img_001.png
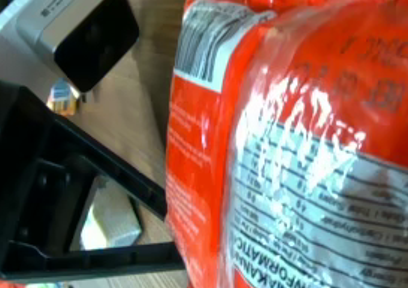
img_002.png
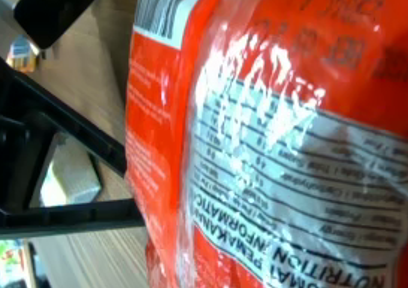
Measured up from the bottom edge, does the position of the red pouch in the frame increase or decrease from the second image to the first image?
Decrease
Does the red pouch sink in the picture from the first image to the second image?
No
